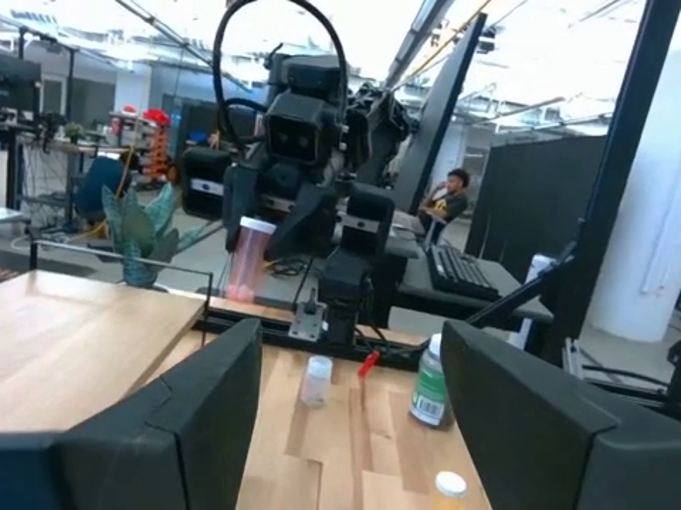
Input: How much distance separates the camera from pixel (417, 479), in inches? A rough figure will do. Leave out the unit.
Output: 20
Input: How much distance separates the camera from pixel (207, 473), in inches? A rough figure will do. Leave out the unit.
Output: 3
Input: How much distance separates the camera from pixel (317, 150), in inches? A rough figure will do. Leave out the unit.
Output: 14
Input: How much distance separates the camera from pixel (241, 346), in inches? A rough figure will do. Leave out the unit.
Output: 3
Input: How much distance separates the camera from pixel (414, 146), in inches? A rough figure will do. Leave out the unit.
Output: 43
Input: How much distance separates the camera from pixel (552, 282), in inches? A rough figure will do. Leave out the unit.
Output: 31
